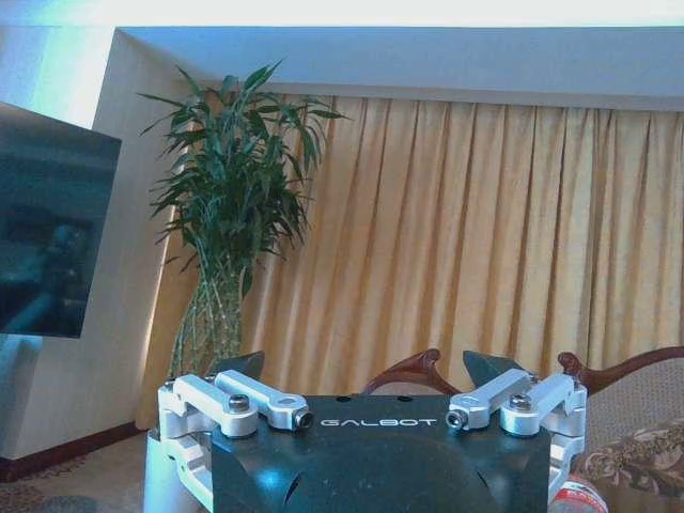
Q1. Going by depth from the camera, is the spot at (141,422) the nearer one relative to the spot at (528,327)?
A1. no

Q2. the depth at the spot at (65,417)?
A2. about 2.17 m

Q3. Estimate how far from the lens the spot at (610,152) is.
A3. about 2.34 m

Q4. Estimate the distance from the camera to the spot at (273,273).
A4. about 2.62 m

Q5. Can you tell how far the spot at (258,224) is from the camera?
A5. about 1.89 m

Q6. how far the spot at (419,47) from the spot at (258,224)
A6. about 1.13 m

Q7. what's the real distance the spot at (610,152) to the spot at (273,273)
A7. about 2.07 m

